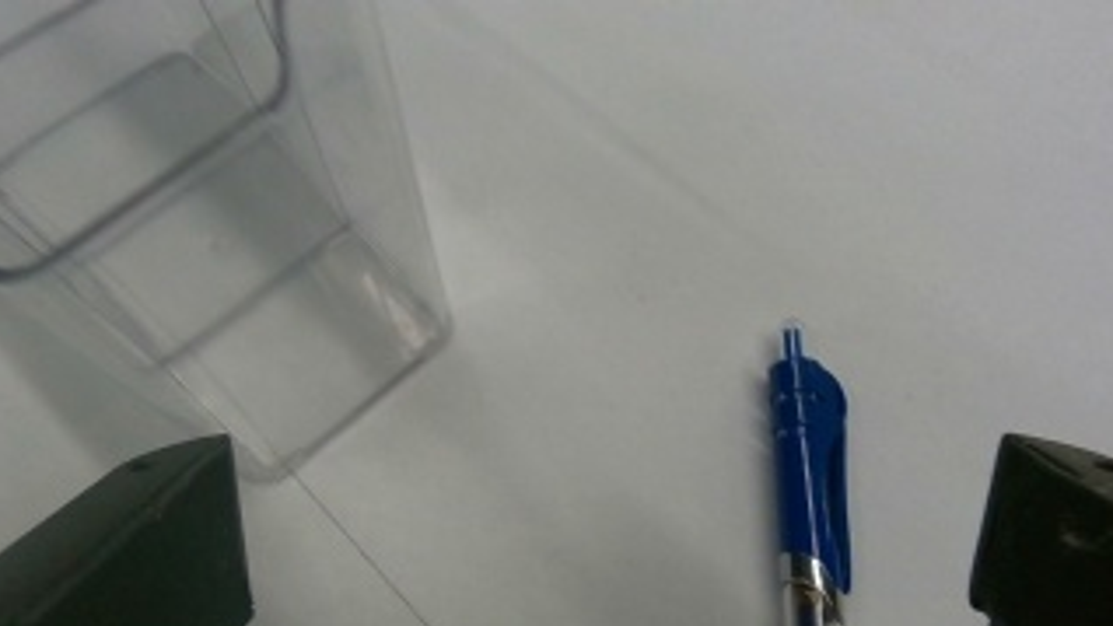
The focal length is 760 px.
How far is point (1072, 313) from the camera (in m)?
0.180
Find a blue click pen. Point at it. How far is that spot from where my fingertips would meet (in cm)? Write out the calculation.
Where the fingertips would meet: at (597, 463), depth ≈ 11.2 cm
Blue click pen: at (813, 578), depth ≈ 15.2 cm
Ahead = object depth − fingertip depth = 15.2 − 11.2 = 4.0 cm
Right of the fingertips ≈ 4.6 cm
Down from the fingertips ≈ 2.6 cm
Distance = √(ahead² + right² + down²) = √(4.0² + 4.6² + 2.6²) = 6.6 cm
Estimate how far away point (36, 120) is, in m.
0.211
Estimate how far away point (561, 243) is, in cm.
19.1
